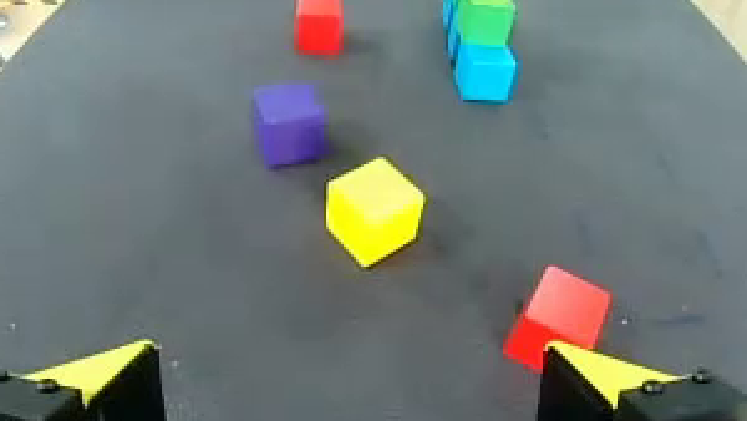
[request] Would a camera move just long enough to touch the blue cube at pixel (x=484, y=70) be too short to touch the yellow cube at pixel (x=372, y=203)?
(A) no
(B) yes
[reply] A
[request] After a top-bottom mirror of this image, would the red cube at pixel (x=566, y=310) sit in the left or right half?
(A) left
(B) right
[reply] B
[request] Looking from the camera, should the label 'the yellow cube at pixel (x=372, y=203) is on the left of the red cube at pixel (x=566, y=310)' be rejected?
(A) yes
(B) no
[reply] B
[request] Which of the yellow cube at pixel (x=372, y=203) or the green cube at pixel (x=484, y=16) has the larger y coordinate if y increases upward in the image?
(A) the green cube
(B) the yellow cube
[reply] A
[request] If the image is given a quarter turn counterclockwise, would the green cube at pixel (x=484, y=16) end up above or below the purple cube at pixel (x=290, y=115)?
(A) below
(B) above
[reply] B
